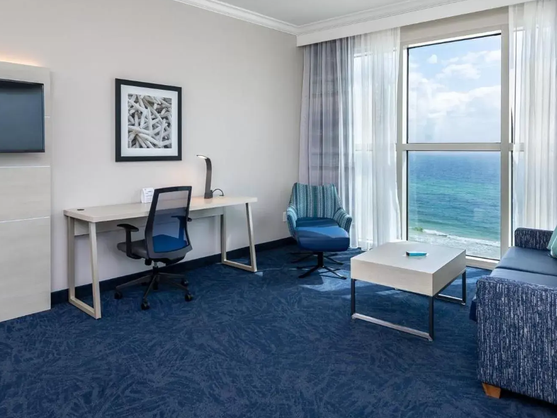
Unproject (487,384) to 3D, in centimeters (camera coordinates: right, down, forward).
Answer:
(110, 93, 248)

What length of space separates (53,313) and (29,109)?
5.30 feet

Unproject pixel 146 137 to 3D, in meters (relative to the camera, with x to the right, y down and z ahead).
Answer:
(-1.30, -0.70, 4.40)

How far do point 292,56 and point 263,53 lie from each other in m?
0.59

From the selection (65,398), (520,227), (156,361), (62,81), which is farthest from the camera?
(520,227)

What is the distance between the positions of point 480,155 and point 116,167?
3829mm

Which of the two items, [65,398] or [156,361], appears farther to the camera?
[156,361]

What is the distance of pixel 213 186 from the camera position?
5118mm

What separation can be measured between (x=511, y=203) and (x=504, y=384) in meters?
2.85

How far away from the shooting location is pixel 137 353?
2896 millimetres

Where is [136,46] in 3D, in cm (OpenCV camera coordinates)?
(-137, -155, 428)

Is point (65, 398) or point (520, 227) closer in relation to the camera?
point (65, 398)

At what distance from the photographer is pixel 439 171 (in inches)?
215

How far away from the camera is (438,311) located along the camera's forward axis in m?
3.77

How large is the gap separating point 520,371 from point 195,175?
353 cm

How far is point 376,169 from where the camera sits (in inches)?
221

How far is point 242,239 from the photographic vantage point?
557 centimetres

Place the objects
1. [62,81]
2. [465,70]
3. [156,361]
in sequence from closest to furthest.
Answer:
[156,361]
[62,81]
[465,70]

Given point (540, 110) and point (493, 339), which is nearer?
point (493, 339)

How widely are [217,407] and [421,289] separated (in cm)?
162

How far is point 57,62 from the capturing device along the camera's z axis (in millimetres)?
3696

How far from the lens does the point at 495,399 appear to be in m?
2.46

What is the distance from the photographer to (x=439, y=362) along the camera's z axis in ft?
9.46
